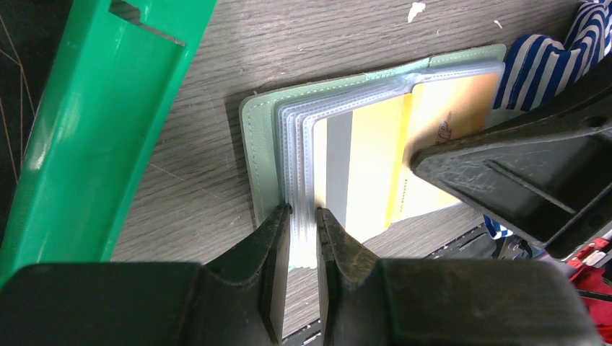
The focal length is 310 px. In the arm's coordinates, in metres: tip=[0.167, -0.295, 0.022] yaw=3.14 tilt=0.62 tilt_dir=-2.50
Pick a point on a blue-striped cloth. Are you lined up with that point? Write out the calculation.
Blue-striped cloth: pixel (547, 63)
Where the gripper would land, going straight down: (300, 212)
Offset right in the picture ≈ 0.148 m
Offset up in the picture ≈ 0.059 m
Picture right, in the arm's axes = (cos(yaw), sin(yaw)) = (cos(3.14), sin(3.14)) = (-1.000, 0.002)
Picture up, in the arm's axes = (-sin(yaw), cos(yaw)) = (-0.002, -1.000)
Move = offset right × picture right + offset up × picture up = 0.148 × (-1.000, 0.002) + 0.059 × (-0.002, -1.000) = (-0.148, -0.059) m
Target = tip + move = (0.167, -0.295) + (-0.148, -0.059) = (0.019, -0.354) m
Length of the move = √((-0.148)² + (-0.059)²) = 0.159 m
Lined up (within 0.02 m)? 0.159 ≥ 0.02, so no
